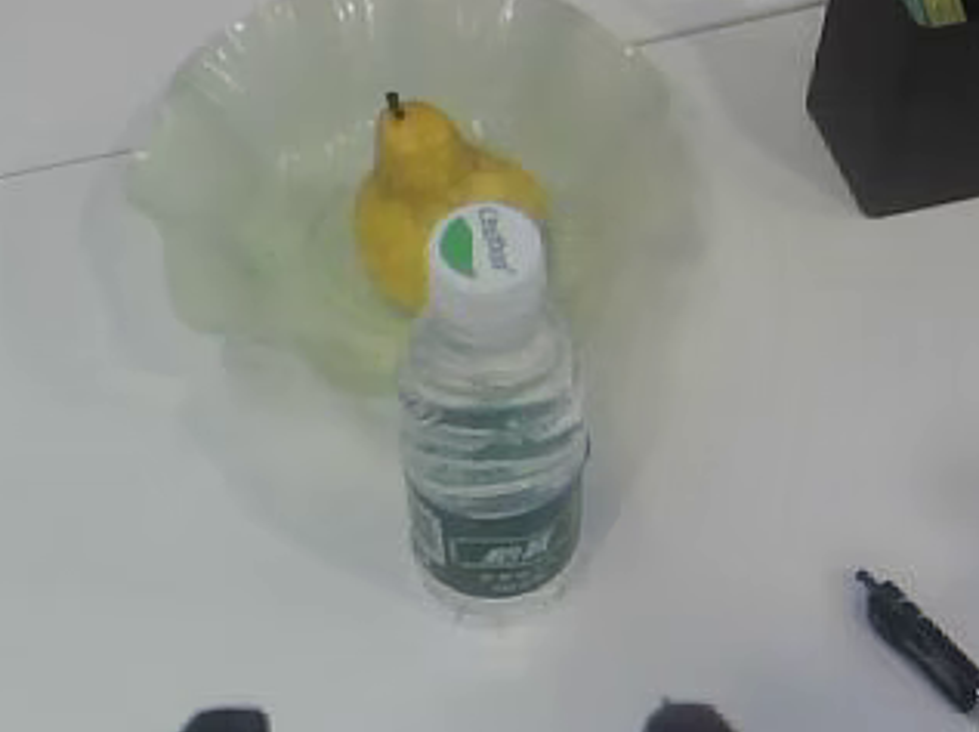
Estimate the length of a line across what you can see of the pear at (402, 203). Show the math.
True size ≈ 5.9 cm
Endpoints: (356, 237), (481, 146)
Apparent size = sqrt((481 - 356)^2 + (237 - 146)^2) = 155 px
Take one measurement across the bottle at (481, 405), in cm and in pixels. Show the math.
True size ≈ 5.3 cm
Endpoints: (403, 409), (582, 401)
Apparent size = sqrt((582 - 403)^2 + (409 - 401)^2) = 179 px
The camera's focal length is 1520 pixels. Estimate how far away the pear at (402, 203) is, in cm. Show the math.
Depth = focal length * true size / apparent size = 1520 * 5.9 / 155 = 57.9 cm
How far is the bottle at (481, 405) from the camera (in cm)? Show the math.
Depth = focal length * true size / apparent size = 1520 * 5.3 / 179 = 45.0 cm
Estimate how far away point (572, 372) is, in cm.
44.5
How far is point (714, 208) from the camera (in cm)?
63.7
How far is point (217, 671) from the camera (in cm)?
52.8
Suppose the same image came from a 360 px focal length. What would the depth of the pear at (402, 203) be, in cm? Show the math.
Depth = focal length * true size / apparent size = 360 * 5.9 / 155 = 13.7 cm
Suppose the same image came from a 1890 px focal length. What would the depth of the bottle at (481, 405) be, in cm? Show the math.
Depth = focal length * true size / apparent size = 1890 * 5.3 / 179 = 56.0 cm
